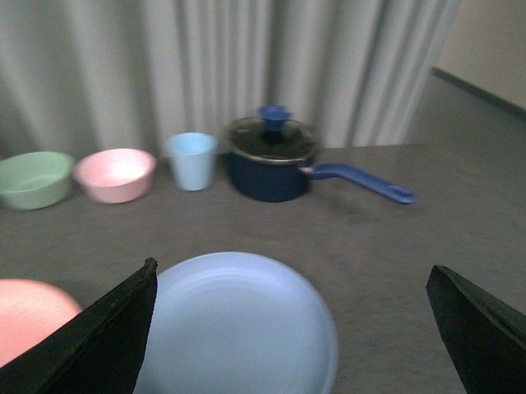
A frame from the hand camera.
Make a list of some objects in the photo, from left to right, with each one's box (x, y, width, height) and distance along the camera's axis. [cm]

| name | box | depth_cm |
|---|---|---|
| green bowl | [0, 152, 76, 57] | 56.3 |
| pink plate | [0, 279, 81, 88] | 34.7 |
| pink bowl | [73, 149, 83, 55] | 58.6 |
| light blue plate | [135, 252, 203, 142] | 37.0 |
| light blue cup | [166, 132, 52, 59] | 52.6 |
| dark blue saucepan | [227, 106, 188, 98] | 52.4 |

